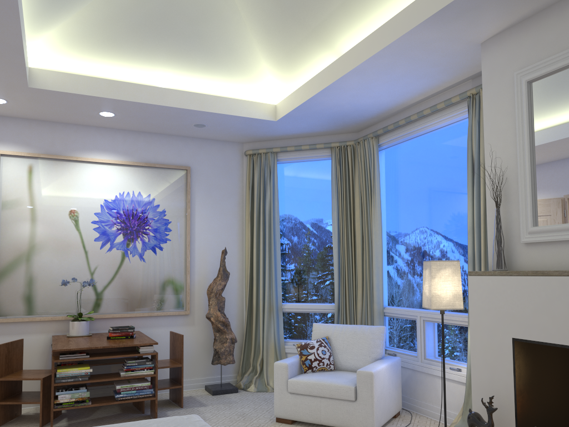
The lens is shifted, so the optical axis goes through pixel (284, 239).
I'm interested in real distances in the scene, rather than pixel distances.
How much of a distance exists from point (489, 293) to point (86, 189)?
139 inches

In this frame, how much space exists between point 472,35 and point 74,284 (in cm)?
371

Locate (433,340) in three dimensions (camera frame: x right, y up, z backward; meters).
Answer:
(1.16, -0.79, -3.85)

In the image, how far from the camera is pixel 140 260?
4663mm

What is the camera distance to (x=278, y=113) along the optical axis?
174 inches

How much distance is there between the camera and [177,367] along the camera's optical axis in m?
4.26

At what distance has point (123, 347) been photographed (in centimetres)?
389

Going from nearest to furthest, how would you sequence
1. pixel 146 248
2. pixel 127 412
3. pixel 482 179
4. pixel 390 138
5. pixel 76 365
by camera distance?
1. pixel 482 179
2. pixel 76 365
3. pixel 127 412
4. pixel 390 138
5. pixel 146 248

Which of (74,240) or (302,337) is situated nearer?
(74,240)

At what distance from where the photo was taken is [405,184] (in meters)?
4.28

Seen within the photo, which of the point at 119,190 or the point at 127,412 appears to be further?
the point at 119,190

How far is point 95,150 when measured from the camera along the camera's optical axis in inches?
180

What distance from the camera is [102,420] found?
383 centimetres

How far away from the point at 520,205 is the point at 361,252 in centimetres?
208

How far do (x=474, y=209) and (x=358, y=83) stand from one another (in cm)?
122

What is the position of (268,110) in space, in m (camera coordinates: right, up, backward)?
(-0.15, 1.16, -4.42)

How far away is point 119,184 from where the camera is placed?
4626 millimetres

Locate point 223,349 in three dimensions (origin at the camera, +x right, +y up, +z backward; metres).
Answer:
(-0.58, -1.03, -4.64)

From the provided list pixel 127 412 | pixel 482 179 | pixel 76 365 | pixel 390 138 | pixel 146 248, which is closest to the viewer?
pixel 482 179

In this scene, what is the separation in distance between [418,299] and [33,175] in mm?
3494

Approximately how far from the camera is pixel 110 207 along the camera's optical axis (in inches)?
180

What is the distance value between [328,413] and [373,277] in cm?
138
